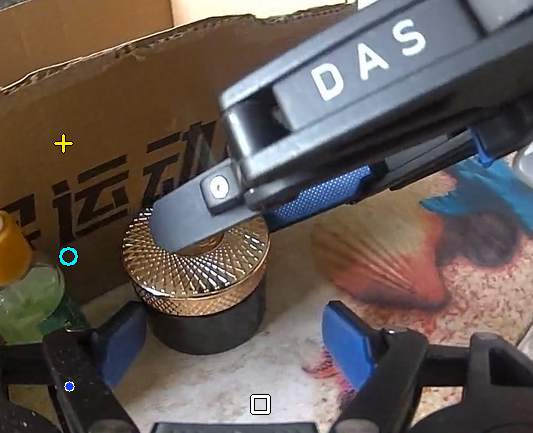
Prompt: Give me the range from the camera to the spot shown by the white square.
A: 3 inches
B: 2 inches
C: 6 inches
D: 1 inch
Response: C: 6 inches

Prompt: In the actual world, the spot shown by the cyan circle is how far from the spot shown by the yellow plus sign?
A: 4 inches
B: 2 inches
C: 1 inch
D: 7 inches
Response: B: 2 inches

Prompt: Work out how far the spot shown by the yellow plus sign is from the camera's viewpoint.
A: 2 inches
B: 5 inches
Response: B: 5 inches

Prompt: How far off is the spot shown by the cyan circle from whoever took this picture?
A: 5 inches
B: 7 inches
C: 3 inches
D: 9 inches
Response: B: 7 inches

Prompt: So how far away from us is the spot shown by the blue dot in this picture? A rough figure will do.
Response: 3 inches

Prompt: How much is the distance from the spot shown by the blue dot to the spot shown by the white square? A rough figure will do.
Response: 4 inches

